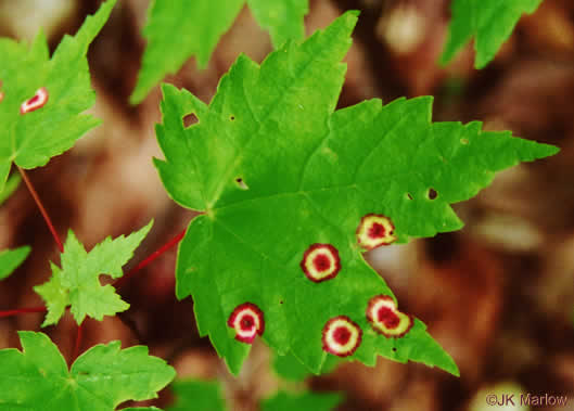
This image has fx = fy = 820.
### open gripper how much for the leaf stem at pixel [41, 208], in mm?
~1 mm

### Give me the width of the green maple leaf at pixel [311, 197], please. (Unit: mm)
~66 mm

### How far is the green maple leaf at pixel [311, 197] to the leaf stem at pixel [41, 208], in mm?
~63 mm

